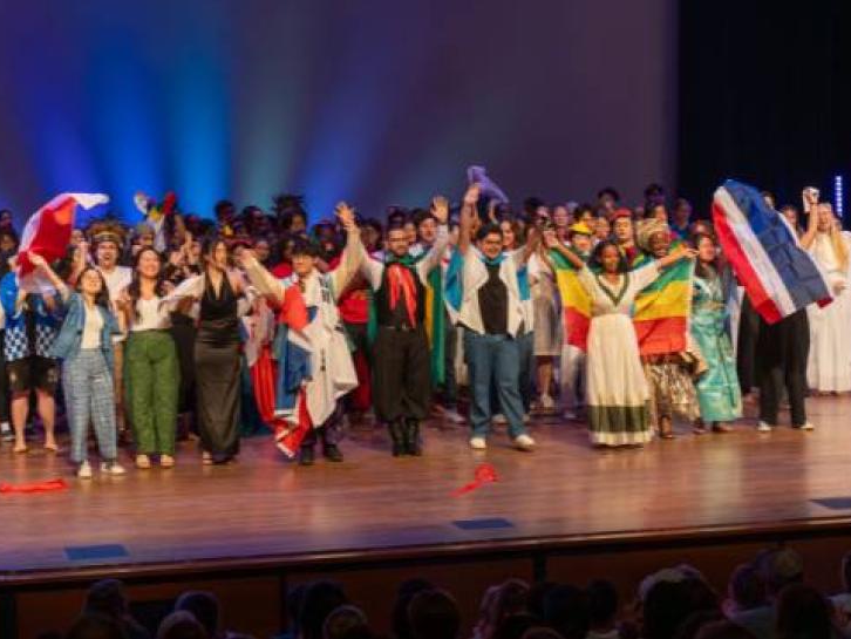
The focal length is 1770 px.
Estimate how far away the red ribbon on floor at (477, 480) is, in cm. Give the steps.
Endpoints: (454, 493), (497, 474)
Real span: about 24.2 cm
Span in the image = sqrt((497 - 454)^2 + (493 - 474)^2) = 47 px
Depth = focal length * real span / span in the image = 1770 * 24.2 / 47 = 911.4 cm
